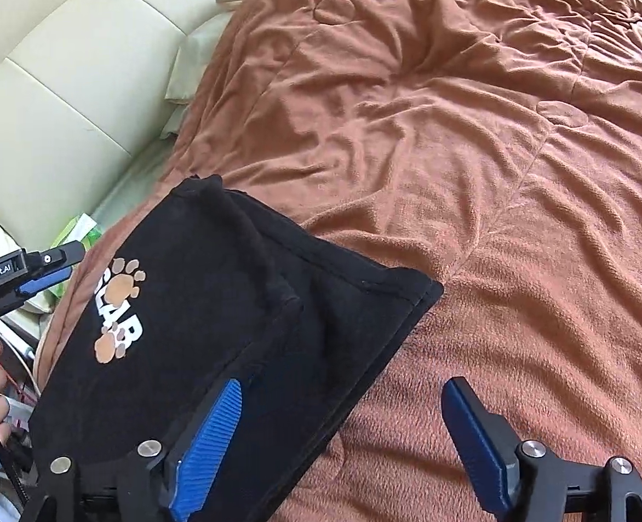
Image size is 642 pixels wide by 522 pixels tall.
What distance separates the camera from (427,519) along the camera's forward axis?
0.14m

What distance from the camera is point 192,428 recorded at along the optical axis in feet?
0.30

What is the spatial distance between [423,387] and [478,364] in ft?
0.11

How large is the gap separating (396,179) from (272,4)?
377 mm

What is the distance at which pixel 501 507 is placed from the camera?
62mm

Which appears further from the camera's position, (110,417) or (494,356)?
(110,417)

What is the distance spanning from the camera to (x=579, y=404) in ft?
0.45

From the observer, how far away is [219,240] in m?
0.30

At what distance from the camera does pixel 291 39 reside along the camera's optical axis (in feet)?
1.38

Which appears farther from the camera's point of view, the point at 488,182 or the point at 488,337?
the point at 488,182

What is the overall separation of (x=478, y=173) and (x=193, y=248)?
254 millimetres

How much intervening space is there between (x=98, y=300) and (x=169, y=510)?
329mm

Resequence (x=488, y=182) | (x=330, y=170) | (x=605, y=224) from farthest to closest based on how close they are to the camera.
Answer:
(x=330, y=170), (x=488, y=182), (x=605, y=224)

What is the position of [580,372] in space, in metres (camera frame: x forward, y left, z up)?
(0.147, -0.143, -0.057)

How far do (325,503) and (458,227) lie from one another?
20.0 centimetres

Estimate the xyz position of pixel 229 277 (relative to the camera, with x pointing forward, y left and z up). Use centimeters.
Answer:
(27.4, 7.2, -1.3)

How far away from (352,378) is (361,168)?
19.2cm

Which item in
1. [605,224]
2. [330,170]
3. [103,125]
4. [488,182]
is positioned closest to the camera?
[605,224]

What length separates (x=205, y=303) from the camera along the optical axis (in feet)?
0.87

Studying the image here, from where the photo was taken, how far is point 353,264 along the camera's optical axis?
24.2cm

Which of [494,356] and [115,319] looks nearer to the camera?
[494,356]

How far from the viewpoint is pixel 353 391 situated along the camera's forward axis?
0.628ft

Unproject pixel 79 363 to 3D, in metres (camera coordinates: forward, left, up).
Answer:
(0.283, 0.246, -0.095)
